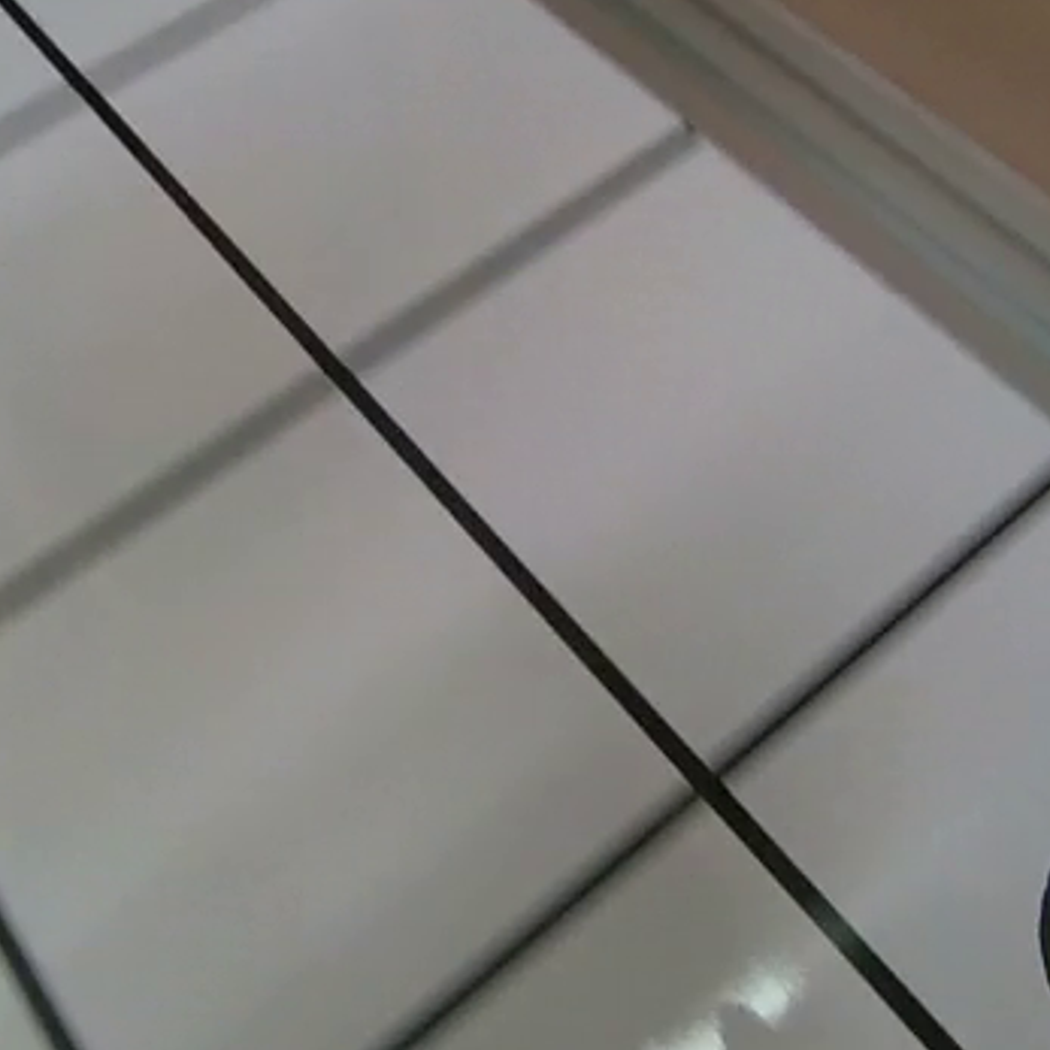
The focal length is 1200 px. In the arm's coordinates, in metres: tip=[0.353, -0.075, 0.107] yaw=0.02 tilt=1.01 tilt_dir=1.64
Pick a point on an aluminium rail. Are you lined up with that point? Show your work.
Aluminium rail: at (933, 228)
Where the gripper would land if lowered vertically: (526, 1023)
Offset right in the image ≈ 0.088 m
Offset up in the image ≈ 0.140 m
Image right, in the arm's axes = (cos(yaw), sin(yaw)) = (cos(0.02), sin(0.02)) = (1.000, 0.020)
Image up, in the arm's axes = (-sin(yaw), cos(yaw)) = (-0.020, 1.000)
Move = offset right × image right + offset up × image up = 0.088 × (1.000, 0.020) + 0.140 × (-0.020, 1.000) = (0.085, 0.142) m
New position = tip + move = (0.353, -0.075) + (0.085, 0.142) = (0.438, 0.067) m
Length of the move = √(0.085² + 0.142²) = 0.165 m
Lined up (within 0.02 m)? 0.165 ≥ 0.02, so no
